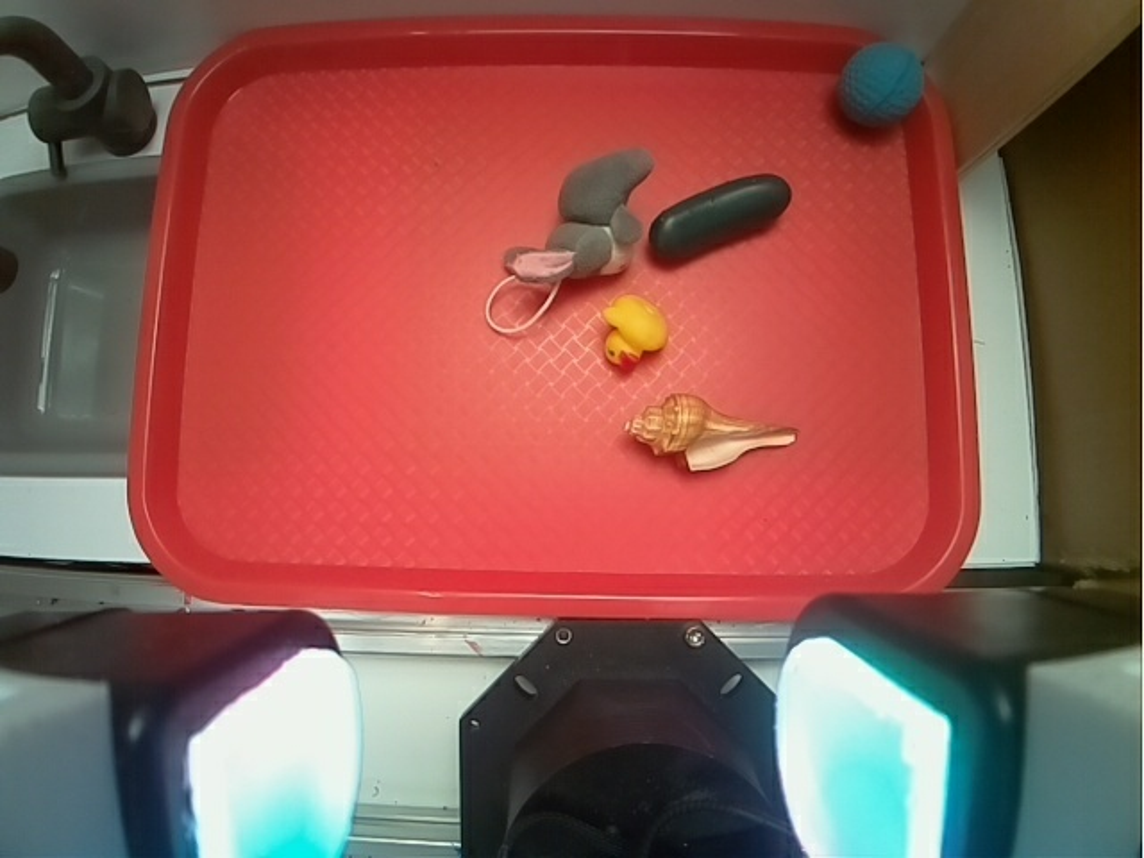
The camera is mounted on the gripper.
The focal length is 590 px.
Question: is the blue ball thinner than 9cm across
[1] Yes [2] No
Answer: [1]

Question: Estimate the camera's range to the blue ball.
[1] 14.2cm [2] 28.7cm [3] 20.2cm
Answer: [2]

